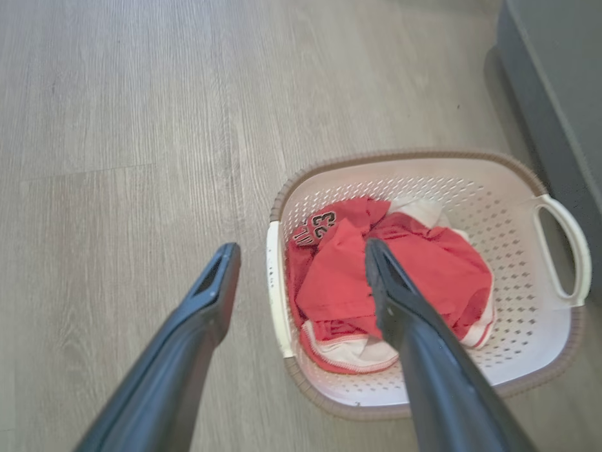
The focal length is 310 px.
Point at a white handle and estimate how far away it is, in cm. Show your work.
Location: (277, 296)
Edges: (270, 222), (284, 357)
Apparent span = sqrt((284 - 270)**2 + (357 - 222)**2) = 136 px
Actual span ~ 11.7 cm
Depth = focal length * actual span / apparent span = 310 * 11.7 / 136 = 26.7 cm
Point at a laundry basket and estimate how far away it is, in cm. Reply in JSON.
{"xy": [490, 192], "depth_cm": 37.1}
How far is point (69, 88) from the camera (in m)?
0.488
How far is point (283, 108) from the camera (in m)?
0.516
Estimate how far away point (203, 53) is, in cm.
53.4
